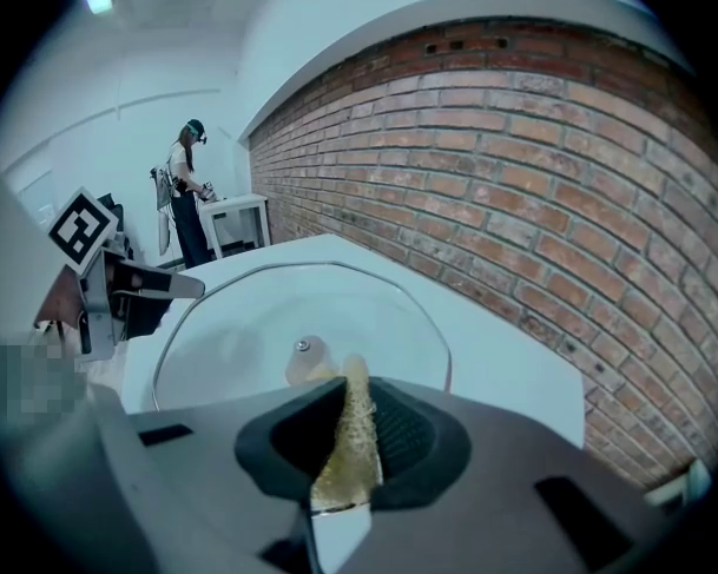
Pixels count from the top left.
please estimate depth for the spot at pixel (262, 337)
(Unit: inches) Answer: Maybe 9.5 inches.
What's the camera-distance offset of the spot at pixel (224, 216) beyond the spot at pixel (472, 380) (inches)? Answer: Just about 45.1 inches.
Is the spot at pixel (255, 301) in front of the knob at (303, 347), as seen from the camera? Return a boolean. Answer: False
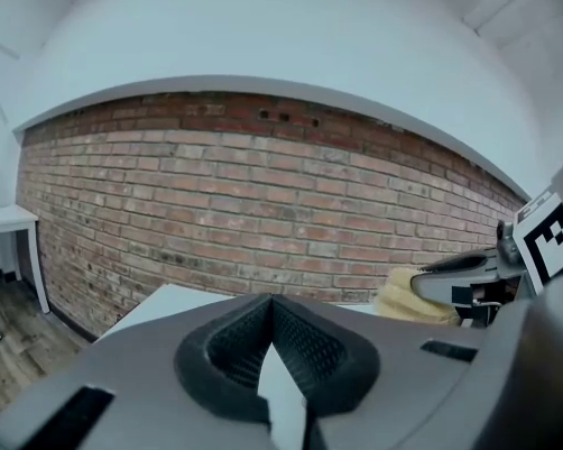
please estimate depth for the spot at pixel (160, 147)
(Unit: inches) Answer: Maybe 20.6 inches.
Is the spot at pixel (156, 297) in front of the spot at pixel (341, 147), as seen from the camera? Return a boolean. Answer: True
